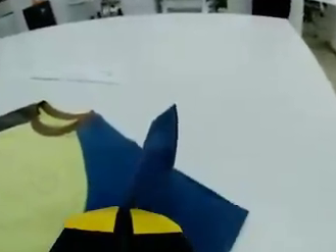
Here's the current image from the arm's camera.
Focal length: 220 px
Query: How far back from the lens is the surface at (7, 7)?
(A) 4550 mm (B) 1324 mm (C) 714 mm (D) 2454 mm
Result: (D) 2454 mm
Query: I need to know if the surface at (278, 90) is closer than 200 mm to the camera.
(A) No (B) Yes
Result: (A) No
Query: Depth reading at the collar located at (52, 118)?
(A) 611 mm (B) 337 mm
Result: (B) 337 mm
